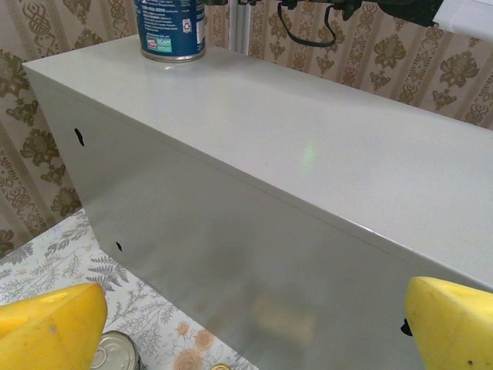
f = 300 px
### For the silver-lidded can at [117, 352] to stay on its side of the gripper but get farther away, must it move left or right in the camera's view?
left

### If pixel rows were numbered from the bottom of the photo upward, which of the large can at [170, 25] or the silver-lidded can at [117, 352] would sit on a higher-numbered row?
the large can

